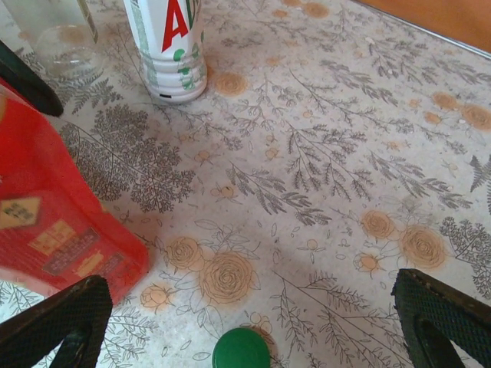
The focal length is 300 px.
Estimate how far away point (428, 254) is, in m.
0.256
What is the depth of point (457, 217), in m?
0.276
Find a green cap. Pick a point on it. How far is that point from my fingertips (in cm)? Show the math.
Where the fingertips would meet: at (252, 286), depth ≈ 9.6 cm
Green cap: at (241, 350), depth ≈ 20.4 cm
Ahead = object depth − fingertip depth = 20.4 − 9.6 = 10.8 cm
Right of the fingertips ≈ -0.6 cm
Down from the fingertips ≈ 8.1 cm
Distance = √(ahead² + right² + down²) = √(10.8² + (-0.6)² + 8.1²) = 13.5 cm
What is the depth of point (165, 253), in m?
0.244
